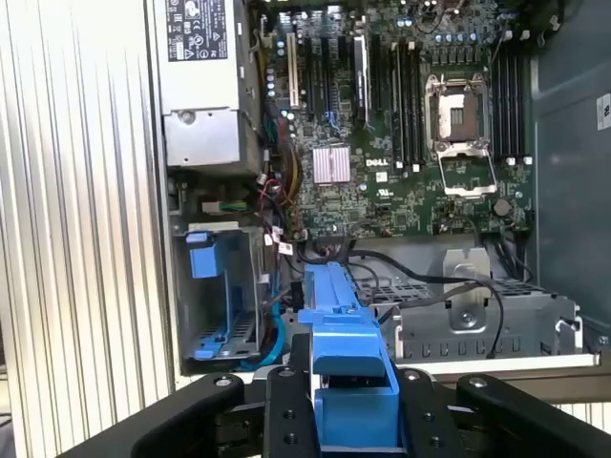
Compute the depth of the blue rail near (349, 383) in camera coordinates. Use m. About 0.100 m.
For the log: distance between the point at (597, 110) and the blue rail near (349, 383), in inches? About 15.7 in.
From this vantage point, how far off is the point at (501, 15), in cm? About 44.1 cm.
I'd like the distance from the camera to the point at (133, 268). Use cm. About 49.3 cm.
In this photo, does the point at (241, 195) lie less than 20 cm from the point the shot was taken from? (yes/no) No.
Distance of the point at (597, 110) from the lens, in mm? About 353 mm.
